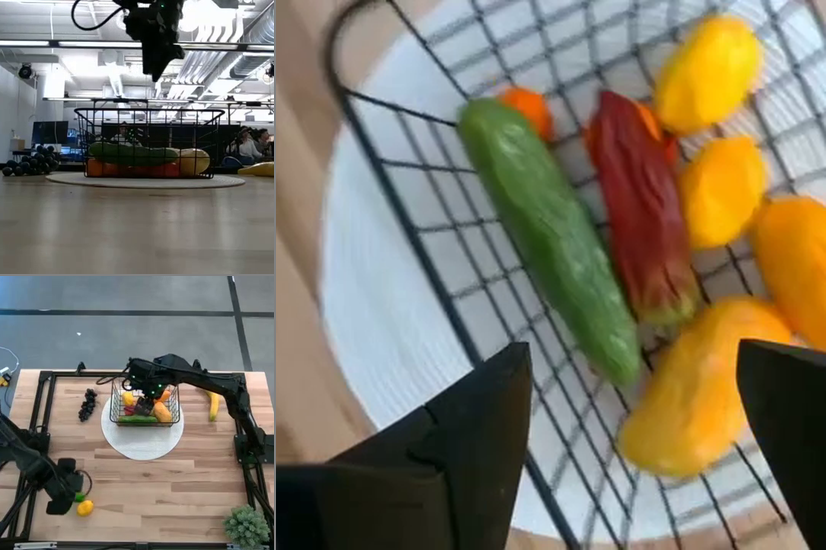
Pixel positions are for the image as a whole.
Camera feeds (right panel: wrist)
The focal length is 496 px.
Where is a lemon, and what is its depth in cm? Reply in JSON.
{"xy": [707, 69], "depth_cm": 25.8}
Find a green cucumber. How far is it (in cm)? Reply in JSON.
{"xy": [550, 237], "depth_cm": 24.9}
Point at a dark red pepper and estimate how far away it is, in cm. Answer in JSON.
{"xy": [638, 207], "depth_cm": 25.2}
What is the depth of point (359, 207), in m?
0.32
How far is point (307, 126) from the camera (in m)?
0.31
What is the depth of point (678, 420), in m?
0.27
